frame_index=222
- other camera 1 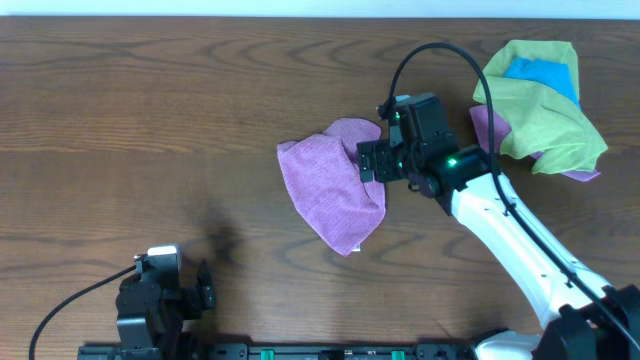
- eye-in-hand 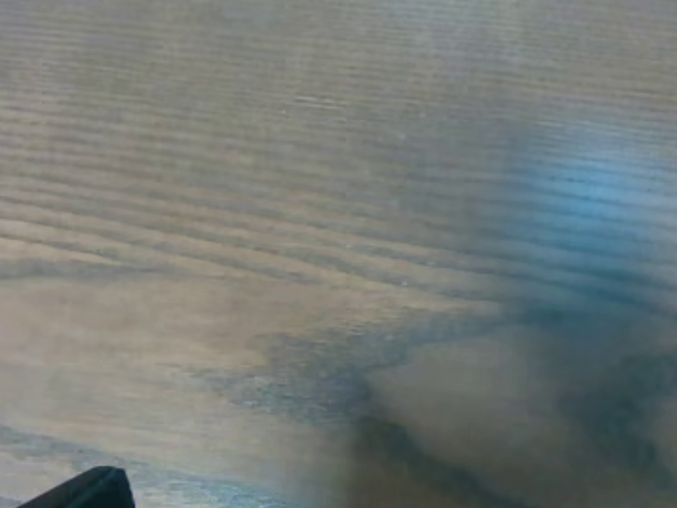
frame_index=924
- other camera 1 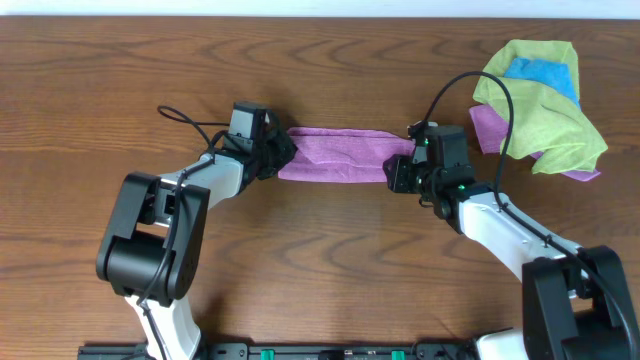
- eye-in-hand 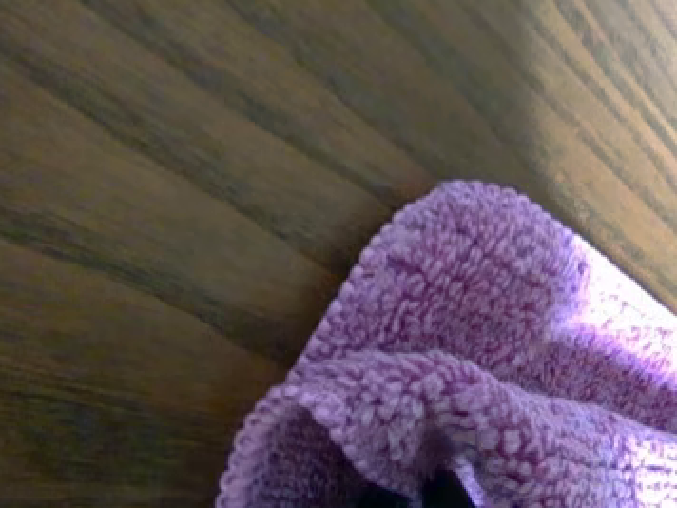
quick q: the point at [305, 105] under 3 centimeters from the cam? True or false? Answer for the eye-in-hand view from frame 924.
false
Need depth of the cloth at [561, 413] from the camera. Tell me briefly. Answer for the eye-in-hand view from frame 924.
About 10.2 centimeters from the camera.
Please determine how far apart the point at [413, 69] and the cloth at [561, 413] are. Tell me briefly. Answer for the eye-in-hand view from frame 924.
About 6.2 centimeters.
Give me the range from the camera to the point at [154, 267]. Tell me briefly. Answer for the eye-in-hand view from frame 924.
It's roughly 7.6 centimeters from the lens.
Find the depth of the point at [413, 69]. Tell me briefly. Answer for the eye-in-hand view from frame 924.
9.2 centimeters, roughly.
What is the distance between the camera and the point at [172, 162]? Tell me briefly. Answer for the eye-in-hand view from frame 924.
7.5 centimeters.
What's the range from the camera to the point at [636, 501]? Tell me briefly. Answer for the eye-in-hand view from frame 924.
About 10.8 centimeters from the camera.
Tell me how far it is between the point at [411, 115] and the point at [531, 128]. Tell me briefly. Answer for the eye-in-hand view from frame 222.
Looks like 4.7 centimeters.
